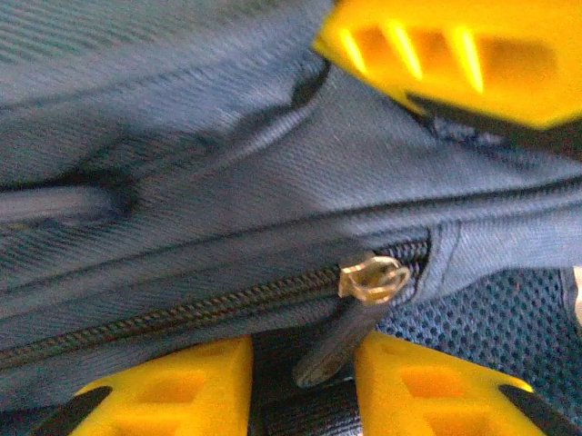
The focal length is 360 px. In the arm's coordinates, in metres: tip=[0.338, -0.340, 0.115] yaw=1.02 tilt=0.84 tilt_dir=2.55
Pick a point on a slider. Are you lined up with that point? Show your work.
Slider: pixel (373, 277)
Going straight down, the gripper lands at: (300, 352)
Gap right in the image ~ 0.014 m
Gap up in the image ~ 0.015 m
Image right, in the arm's axes = (cos(yaw), sin(yaw)) = (cos(1.02), sin(1.02)) = (0.523, 0.852)
Image up, in the arm's axes = (-sin(yaw), cos(yaw)) = (-0.852, 0.523)
Move = gap right * image right + gap up * image up = 0.014 * (0.523, 0.852) + 0.015 * (-0.852, 0.523) = (-0.005, 0.020) m
New position = tip + move = (0.338, -0.340) + (-0.005, 0.020) = (0.333, -0.320) m
Length of the move = sqrt((-0.005)**2 + 0.020**2) = 0.021 m
Lined up (within 0.02 m)? 0.021 >= 0.02, so no
